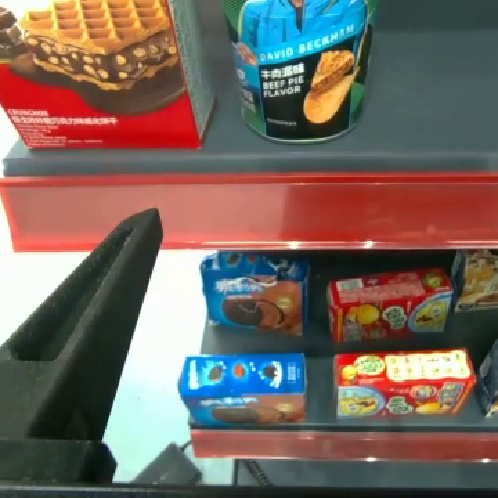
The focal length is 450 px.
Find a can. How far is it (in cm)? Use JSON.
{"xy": [302, 40], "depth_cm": 18.9}
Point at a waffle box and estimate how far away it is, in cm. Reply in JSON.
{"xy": [93, 64], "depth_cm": 19.3}
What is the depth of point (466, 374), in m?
0.465
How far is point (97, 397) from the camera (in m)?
0.089
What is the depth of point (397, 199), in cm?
21.9
